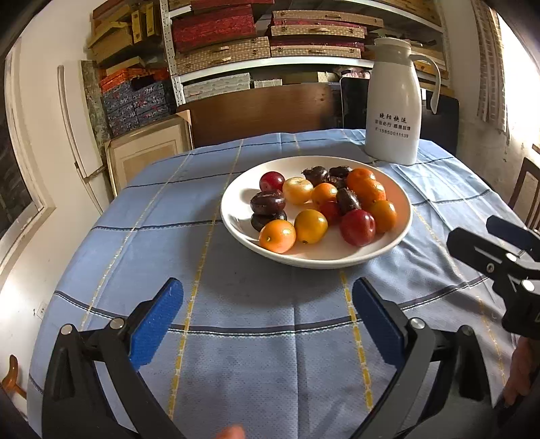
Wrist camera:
<question>To get the white jug sliding toward the dark fruit @ (x=270, y=202), which side of it do I hit, right or left, camera view?</question>
<answer>right</answer>
<question>If you read the photo like a line of Hebrew text, does the white jug come before or after the middle?</question>
<answer>before</answer>
